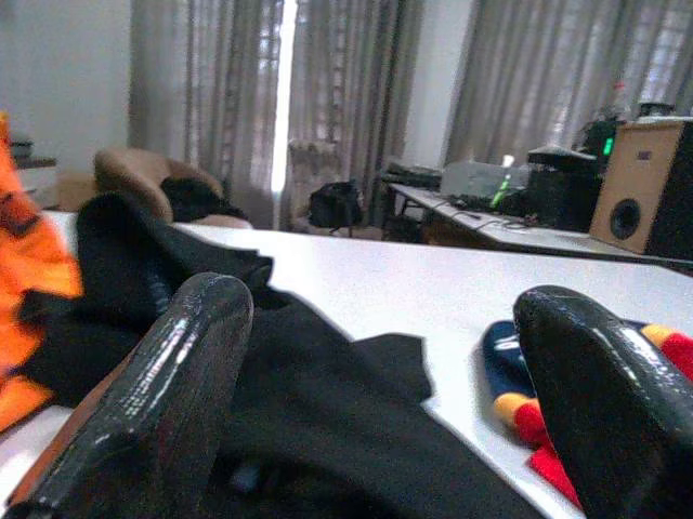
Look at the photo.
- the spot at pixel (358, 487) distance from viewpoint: 0.176m
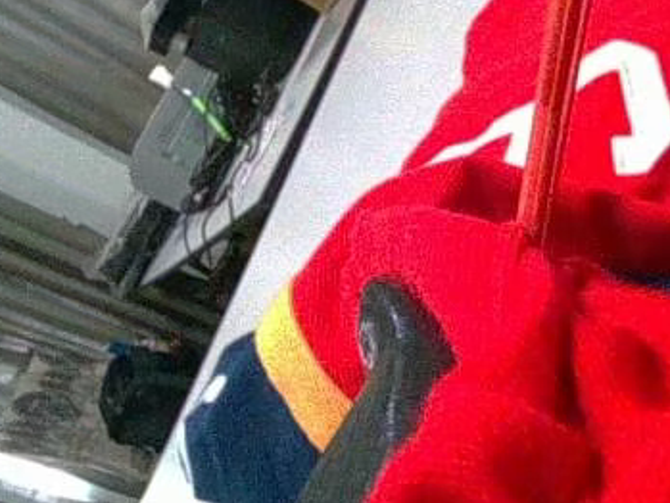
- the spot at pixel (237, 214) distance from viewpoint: 1.066m
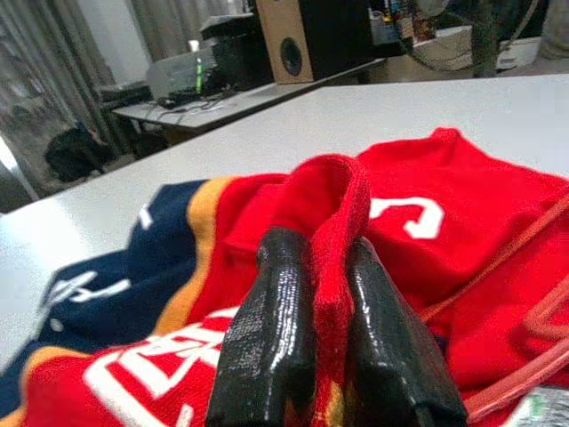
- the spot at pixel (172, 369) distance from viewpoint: 0.123m
